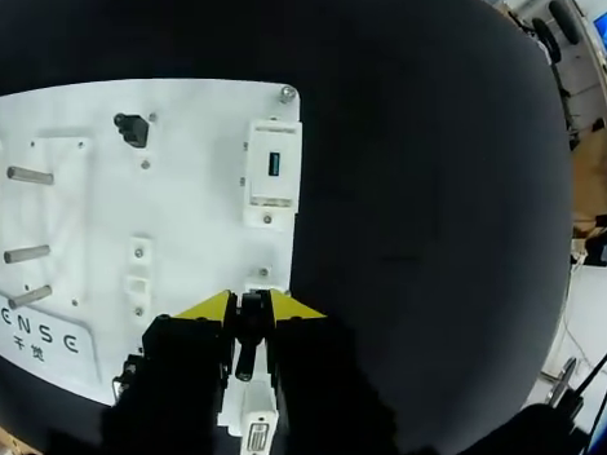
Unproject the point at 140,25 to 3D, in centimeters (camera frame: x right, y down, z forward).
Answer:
(-11.9, -15.2, 13.6)

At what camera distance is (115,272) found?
0.464 ft

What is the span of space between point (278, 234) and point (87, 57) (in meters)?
0.200

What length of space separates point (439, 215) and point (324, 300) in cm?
10.8

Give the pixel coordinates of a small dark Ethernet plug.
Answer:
[248, 347]

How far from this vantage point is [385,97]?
17.9 cm

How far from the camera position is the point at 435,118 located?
18.9 cm

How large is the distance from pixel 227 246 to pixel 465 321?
0.213 m

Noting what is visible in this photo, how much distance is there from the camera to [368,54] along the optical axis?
0.175 metres

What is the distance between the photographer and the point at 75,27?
0.397 feet

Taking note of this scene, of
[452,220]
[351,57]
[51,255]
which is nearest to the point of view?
[51,255]

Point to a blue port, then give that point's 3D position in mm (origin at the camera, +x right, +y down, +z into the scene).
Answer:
(275, 171), at (-14, -29, 138)

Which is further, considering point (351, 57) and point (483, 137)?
point (483, 137)

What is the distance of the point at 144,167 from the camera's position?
0.466 feet

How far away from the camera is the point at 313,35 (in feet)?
0.541

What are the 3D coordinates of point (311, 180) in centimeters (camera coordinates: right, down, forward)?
(0.5, -3.0, 17.1)

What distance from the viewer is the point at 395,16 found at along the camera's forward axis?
7.04 inches

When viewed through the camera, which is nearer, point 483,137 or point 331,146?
point 331,146

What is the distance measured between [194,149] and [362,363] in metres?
0.191

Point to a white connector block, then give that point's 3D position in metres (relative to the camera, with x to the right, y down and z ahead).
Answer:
[251, 410], at (-0.022, 0.092, 0.113)
